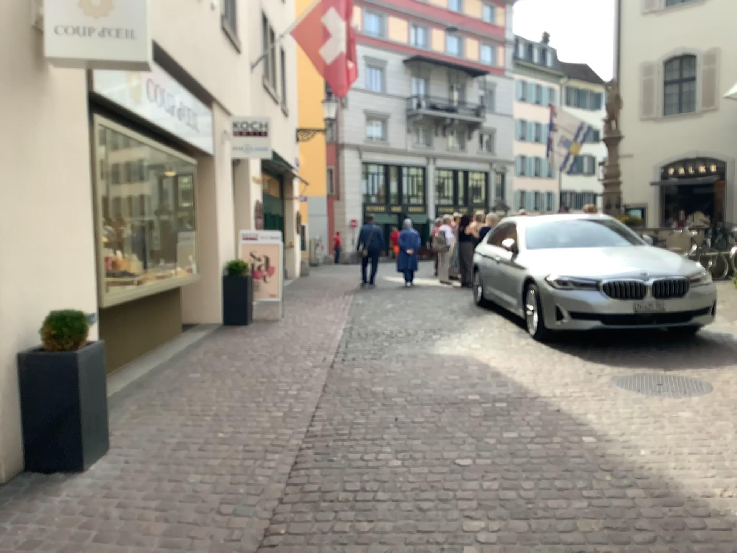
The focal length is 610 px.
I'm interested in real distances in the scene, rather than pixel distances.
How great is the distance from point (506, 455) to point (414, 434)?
2.12 feet

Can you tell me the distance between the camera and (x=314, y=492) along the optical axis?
3176mm

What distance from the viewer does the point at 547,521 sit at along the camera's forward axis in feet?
8.95

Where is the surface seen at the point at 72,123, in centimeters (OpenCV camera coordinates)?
(-197, -104, 413)

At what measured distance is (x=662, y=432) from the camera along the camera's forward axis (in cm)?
370

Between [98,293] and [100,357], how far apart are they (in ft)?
3.88

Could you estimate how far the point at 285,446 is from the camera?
3850 mm

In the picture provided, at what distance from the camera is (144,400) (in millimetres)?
4859

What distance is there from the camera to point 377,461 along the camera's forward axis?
3541 millimetres

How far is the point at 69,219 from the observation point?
411 centimetres

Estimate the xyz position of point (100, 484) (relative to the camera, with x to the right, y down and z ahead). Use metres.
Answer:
(-1.42, 1.12, 3.30)

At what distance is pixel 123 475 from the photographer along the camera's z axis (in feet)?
11.2

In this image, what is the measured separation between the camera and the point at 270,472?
3.46 meters

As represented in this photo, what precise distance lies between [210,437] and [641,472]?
2614mm

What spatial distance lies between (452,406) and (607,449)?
4.09 ft

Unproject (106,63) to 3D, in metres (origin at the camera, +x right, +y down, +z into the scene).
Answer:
(-1.69, -1.41, 4.01)

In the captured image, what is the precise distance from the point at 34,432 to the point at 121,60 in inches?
93.3
